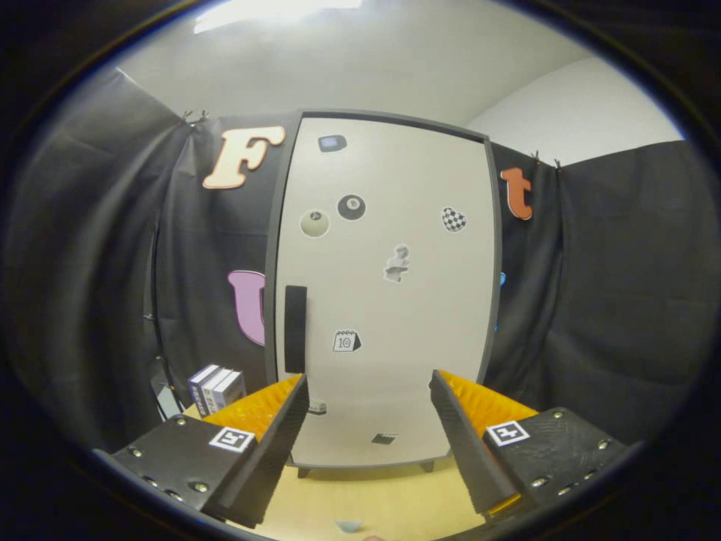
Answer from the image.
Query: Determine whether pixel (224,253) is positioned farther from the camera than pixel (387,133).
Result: yes
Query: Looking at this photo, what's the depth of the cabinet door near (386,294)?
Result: 0.354 metres
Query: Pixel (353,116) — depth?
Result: 0.357 metres
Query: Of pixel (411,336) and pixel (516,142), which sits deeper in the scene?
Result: pixel (516,142)
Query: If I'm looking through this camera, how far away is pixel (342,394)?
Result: 0.349 metres
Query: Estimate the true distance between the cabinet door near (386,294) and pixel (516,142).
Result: 1.851 metres
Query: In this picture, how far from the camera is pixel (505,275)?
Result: 0.897 metres
